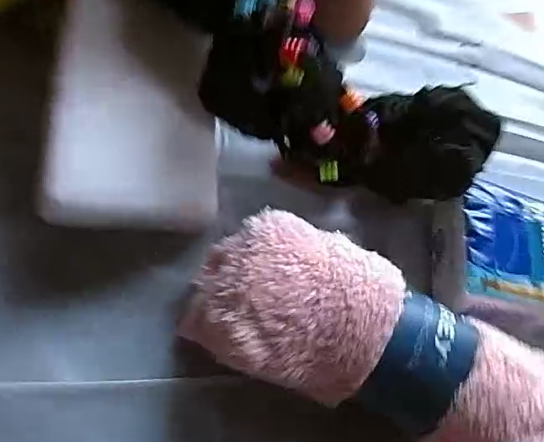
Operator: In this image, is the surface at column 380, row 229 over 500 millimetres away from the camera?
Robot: no
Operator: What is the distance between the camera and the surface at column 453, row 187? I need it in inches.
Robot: About 6.8 inches from the camera.
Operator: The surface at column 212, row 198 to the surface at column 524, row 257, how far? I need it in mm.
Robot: approx 116 millimetres
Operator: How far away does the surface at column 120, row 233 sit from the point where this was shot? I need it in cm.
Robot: The camera is 17.0 centimetres from the surface at column 120, row 233.
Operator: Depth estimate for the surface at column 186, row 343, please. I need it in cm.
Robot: I'd estimate 15.8 centimetres.
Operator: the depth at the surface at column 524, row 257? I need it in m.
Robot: Around 0.178 metres.
